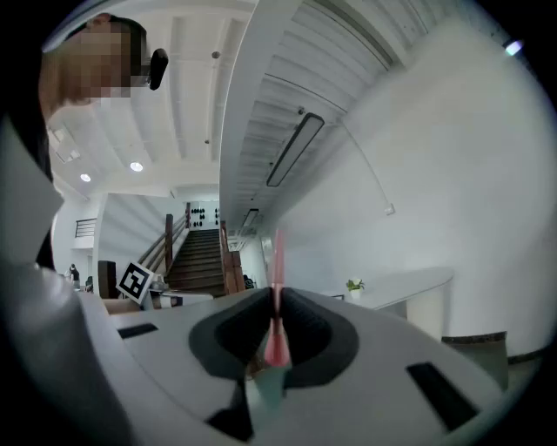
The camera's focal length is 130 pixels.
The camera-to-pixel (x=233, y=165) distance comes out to 161 centimetres.
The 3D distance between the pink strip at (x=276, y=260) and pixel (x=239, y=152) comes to 167 centimetres.
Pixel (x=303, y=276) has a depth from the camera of 239 centimetres.
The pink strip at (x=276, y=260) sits 11 centimetres from the camera.
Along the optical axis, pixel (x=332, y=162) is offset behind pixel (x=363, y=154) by 41 centimetres.
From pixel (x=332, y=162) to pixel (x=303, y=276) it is 201 centimetres.
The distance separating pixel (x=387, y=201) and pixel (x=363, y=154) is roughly 58 centimetres.
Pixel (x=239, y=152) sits 143 centimetres from the camera.
